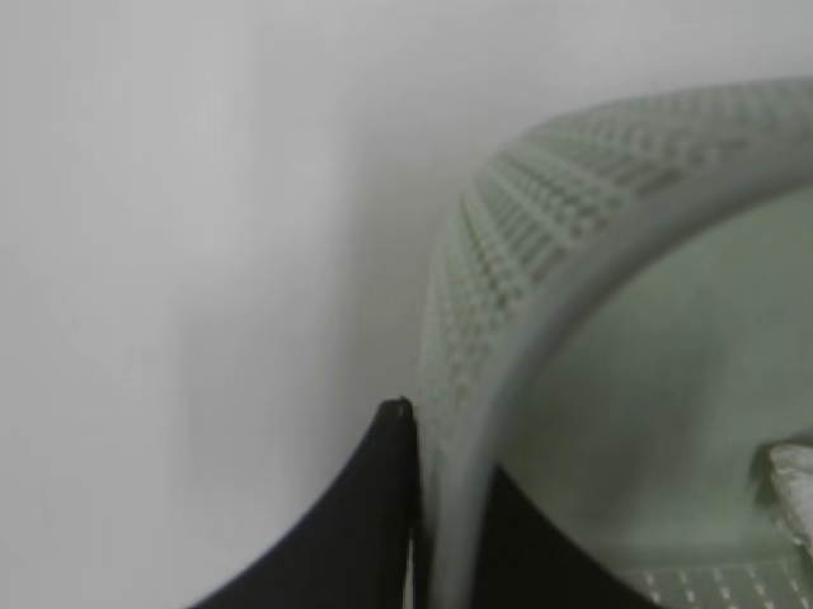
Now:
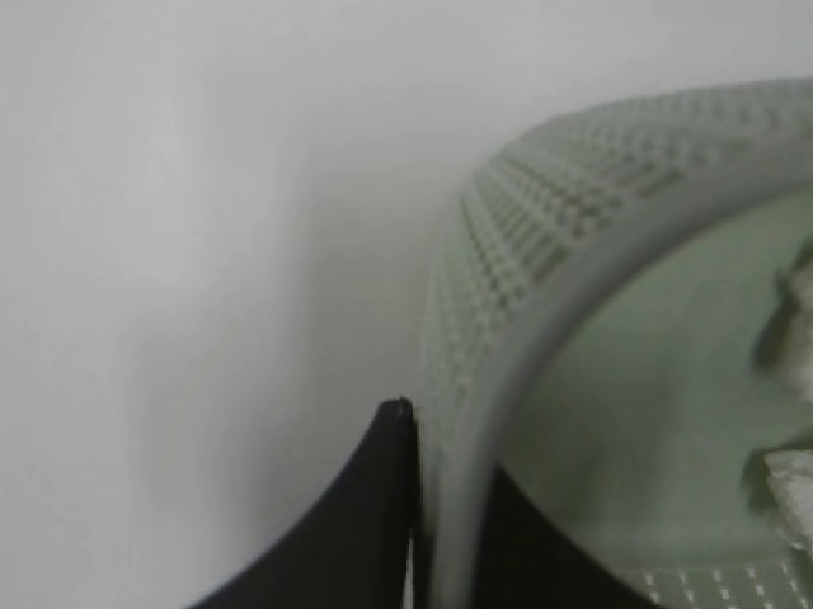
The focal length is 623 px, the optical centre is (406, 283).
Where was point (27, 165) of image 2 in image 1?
[295, 136]
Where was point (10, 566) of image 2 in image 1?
[223, 503]
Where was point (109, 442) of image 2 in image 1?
[326, 398]
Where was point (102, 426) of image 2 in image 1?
[322, 383]
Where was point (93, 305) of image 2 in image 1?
[331, 270]
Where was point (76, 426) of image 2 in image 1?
[300, 381]
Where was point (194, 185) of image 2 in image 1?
[436, 166]
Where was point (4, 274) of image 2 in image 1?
[260, 235]
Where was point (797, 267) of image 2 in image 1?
out of view
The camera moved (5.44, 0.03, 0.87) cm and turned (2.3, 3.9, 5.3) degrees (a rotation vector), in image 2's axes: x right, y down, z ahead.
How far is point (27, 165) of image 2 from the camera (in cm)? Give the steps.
Same point in image 1: (295, 136)
Lens distortion: small
Corrected for the turn = (295, 136) rotated by (-2.3, -3.9, -5.3) degrees = (240, 173)
Disparity in x = 240 − 27 = 213 px
Pixels from centre = 240 − 406 = -166 px
Depth = (focal length × move right − pixels from centre × move ahead) ÷ disparity = (623 × 5.44 − (-166) × 0.87) ÷ 213 = (3389.12 − (-144.42)) ÷ 213 = 3533.54 ÷ 213 = 16.6 cm
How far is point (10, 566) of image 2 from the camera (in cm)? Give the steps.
Same point in image 1: (223, 503)
Lens distortion: small
Corrected for the turn = (223, 503) rotated by (-2.3, -3.9, -5.3) degrees = (196, 555)
Disparity in x = 196 − 10 = 186 px
Pixels from centre = 196 − 406 = -210 px
Depth = (focal length × move right − pixels from centre × move ahead) ÷ disparity = (623 × 5.44 − (-210) × 0.87) ÷ 186 = (3389.12 − (-182.7)) ÷ 186 = 3571.82 ÷ 186 = 19.2 cm
